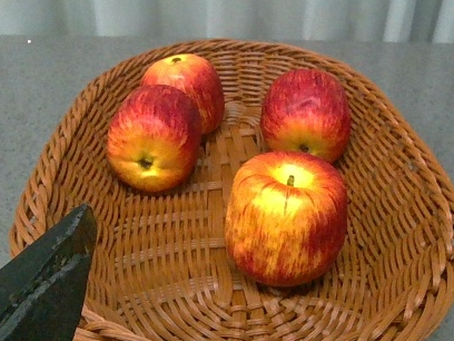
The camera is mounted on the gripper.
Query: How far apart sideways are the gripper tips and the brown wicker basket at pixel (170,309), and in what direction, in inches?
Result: My estimate is 1.7 inches to the left.
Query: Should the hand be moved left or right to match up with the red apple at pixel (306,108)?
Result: Easy: right.
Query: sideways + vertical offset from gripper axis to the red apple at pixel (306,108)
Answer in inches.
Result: Go 1.7 inches to the right and 3.3 inches down.
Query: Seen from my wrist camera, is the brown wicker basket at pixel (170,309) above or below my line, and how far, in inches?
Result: Nudge it 5.5 inches down.
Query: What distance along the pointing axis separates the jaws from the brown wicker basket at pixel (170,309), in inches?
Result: About 3.1 inches, forward only.
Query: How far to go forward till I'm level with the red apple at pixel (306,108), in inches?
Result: 7.9 inches ahead.
